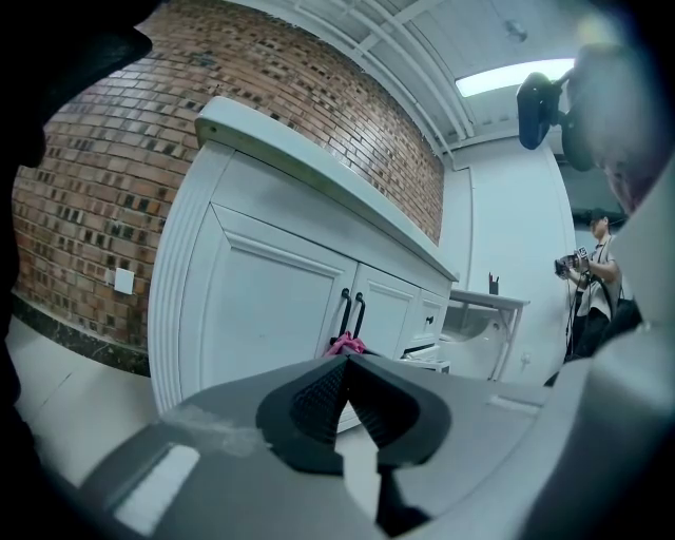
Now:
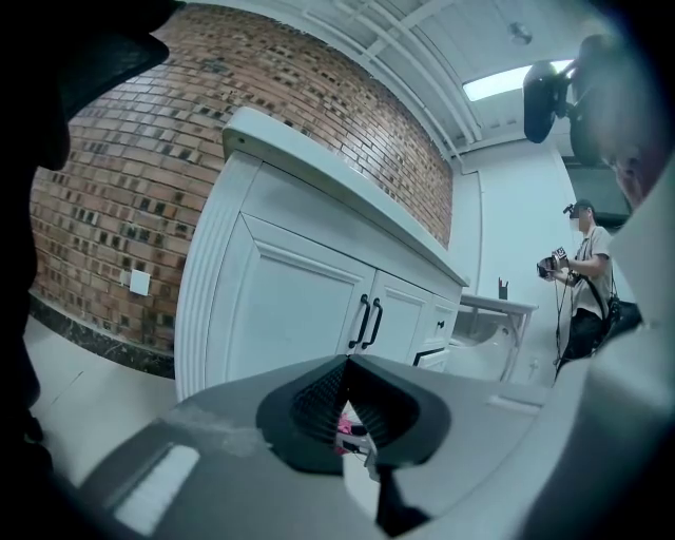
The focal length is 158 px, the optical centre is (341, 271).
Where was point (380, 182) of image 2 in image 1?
[369, 177]
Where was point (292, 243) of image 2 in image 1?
[265, 234]
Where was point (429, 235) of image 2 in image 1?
[419, 231]
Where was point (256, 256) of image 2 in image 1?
[227, 248]
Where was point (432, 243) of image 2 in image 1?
[422, 238]
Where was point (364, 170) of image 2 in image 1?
[352, 164]
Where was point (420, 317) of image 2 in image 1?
[407, 313]
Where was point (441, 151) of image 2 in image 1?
[432, 147]
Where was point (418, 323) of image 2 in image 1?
[405, 318]
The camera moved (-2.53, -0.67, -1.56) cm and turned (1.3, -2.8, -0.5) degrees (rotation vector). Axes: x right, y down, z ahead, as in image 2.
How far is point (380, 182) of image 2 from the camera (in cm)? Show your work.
In image 1: (369, 177)
Lens distortion: too large to triangulate
Depth ~ 97.9 cm
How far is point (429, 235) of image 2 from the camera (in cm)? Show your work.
In image 1: (419, 231)
Lens distortion: too large to triangulate
Depth ~ 40.1 cm
